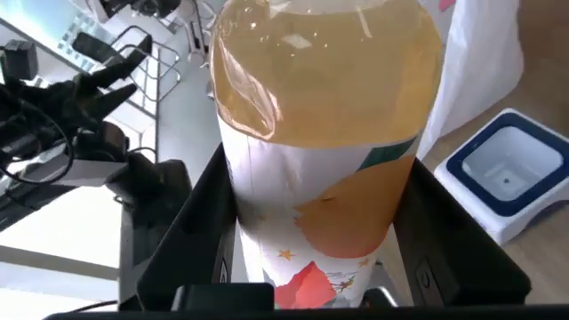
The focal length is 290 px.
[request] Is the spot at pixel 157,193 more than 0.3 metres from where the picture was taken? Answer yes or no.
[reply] yes
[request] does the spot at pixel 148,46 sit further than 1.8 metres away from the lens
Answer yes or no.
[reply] yes
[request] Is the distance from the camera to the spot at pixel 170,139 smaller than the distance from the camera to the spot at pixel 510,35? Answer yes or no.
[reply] no
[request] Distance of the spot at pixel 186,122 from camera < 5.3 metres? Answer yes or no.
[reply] yes
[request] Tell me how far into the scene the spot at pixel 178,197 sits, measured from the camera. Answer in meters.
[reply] It's about 0.527 metres away.
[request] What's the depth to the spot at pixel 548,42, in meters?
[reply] About 0.392 metres from the camera.
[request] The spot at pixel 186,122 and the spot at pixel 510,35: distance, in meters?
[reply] I get 2.492 metres.
